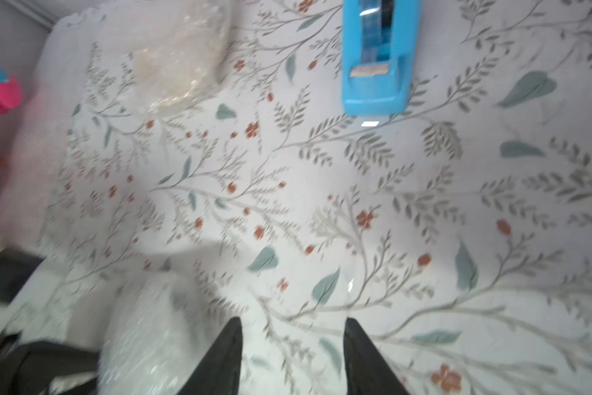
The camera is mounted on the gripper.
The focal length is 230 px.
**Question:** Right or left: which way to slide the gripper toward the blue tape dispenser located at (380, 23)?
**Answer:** Right

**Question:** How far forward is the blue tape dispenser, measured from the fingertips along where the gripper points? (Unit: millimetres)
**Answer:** 139 mm

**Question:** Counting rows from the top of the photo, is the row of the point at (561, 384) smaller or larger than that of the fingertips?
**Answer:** Larger

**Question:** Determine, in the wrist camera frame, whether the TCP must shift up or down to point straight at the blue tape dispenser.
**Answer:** Up

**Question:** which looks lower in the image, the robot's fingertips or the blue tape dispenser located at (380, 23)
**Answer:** The robot's fingertips

